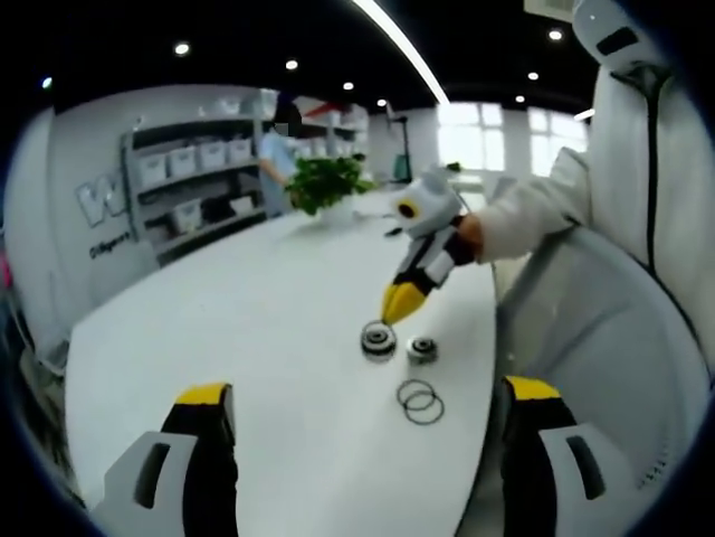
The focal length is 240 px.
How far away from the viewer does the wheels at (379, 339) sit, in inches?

approx. 12.3in

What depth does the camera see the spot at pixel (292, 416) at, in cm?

approx. 22.6cm

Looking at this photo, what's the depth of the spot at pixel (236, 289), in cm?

approx. 53.2cm

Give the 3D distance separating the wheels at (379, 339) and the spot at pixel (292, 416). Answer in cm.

approx. 15.2cm

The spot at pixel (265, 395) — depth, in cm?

approx. 25.3cm

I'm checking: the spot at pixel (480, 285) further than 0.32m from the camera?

yes

